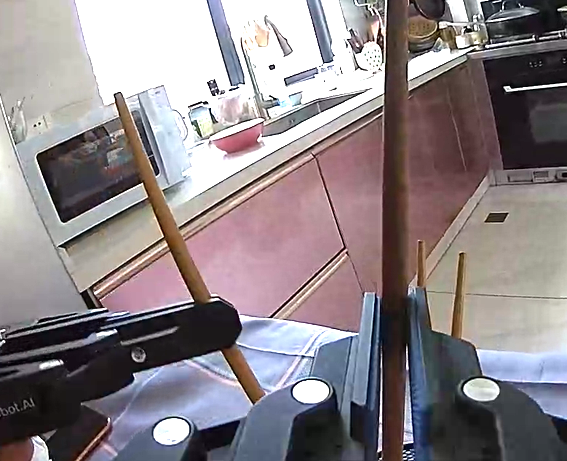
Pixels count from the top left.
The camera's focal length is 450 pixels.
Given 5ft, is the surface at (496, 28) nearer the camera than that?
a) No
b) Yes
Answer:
a
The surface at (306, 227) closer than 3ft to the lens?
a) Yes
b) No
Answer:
b
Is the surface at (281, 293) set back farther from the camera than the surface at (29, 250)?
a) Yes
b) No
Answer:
a
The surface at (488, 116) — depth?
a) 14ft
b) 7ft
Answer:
b
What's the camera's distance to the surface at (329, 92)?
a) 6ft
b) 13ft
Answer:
a
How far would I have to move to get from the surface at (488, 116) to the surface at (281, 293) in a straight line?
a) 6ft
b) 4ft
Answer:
a
